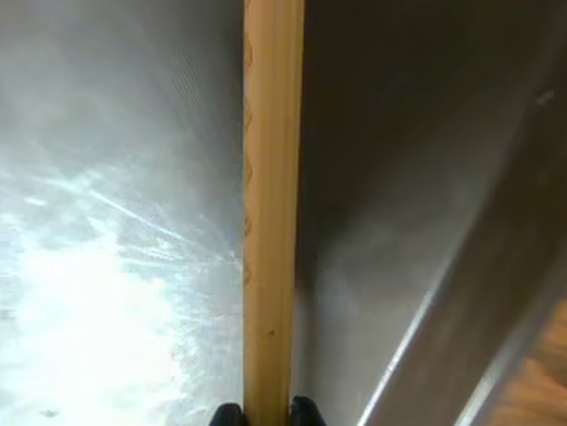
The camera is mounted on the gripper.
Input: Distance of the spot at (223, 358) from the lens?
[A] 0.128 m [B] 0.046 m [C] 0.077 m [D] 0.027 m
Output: [A]
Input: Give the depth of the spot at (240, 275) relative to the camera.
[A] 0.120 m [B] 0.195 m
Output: [A]
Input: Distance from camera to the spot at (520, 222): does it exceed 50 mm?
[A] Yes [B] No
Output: [A]
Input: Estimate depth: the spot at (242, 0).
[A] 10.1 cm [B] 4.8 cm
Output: [A]
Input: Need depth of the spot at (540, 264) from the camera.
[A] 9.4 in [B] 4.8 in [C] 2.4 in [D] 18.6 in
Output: [B]
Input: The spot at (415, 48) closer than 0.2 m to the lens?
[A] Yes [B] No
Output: [A]
